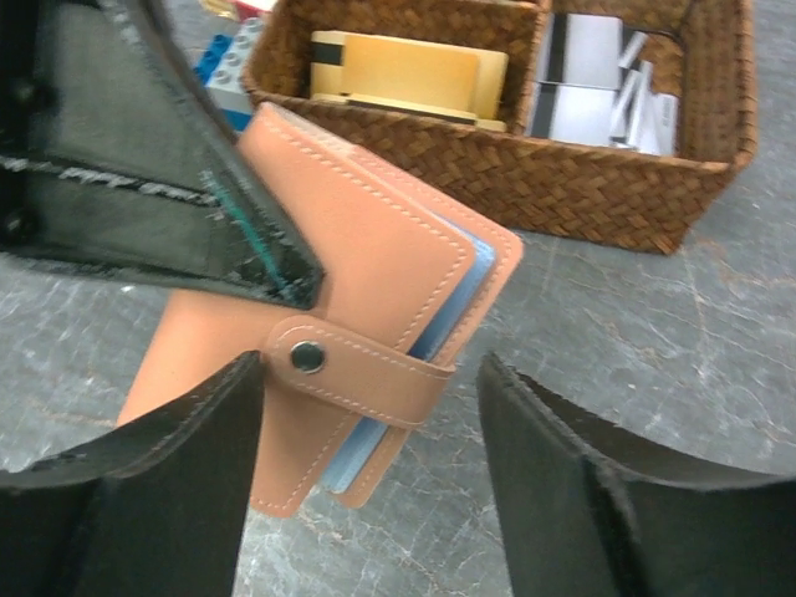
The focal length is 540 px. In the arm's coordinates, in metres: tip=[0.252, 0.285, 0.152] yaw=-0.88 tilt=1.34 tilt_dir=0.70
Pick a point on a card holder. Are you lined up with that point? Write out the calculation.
Card holder: at (374, 243)
Going straight down, the gripper lands at: (370, 360)
Gap right in the image ≈ 0.001 m
Gap up in the image ≈ 0.025 m
Image right, in the arm's axes = (cos(yaw), sin(yaw)) = (cos(-0.88), sin(-0.88)) = (0.637, -0.771)
Image up, in the arm's axes = (-sin(yaw), cos(yaw)) = (0.771, 0.637)
Move = gap right × image right + gap up × image up = 0.001 × (0.637, -0.771) + 0.025 × (0.771, 0.637) = (0.020, 0.015) m
Goal = tip + move = (0.252, 0.285) + (0.020, 0.015) = (0.272, 0.300) m
Length of the move = √(0.020² + 0.015²) = 0.025 m
Lined up (within 0.02 m)? 0.025 ≥ 0.02, so no
